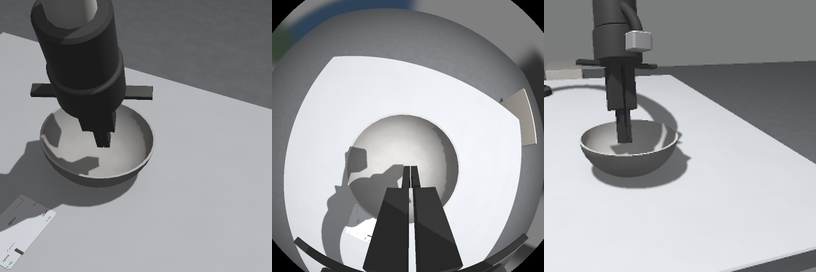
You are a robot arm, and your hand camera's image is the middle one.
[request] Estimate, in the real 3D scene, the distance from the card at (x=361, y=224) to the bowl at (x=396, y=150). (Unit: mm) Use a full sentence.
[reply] The estimated distance from the bowl at (x=396, y=150) to the card at (x=361, y=224) is 161 mm.
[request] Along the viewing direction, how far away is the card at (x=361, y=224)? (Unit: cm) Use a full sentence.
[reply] The estimated depth of the card at (x=361, y=224) from the camera is 13.5 cm.
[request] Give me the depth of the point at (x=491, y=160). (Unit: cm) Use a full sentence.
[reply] The camera sees the point at (x=491, y=160) at a depth of 19.4 cm.
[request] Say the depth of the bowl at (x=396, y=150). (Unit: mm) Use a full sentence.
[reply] The camera sees the bowl at (x=396, y=150) at a depth of 170 mm.
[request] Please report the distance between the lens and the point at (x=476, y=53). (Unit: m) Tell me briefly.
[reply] The point at (x=476, y=53) is at a depth of 1.308 m.
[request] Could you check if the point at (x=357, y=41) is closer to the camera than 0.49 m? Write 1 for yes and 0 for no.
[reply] 0
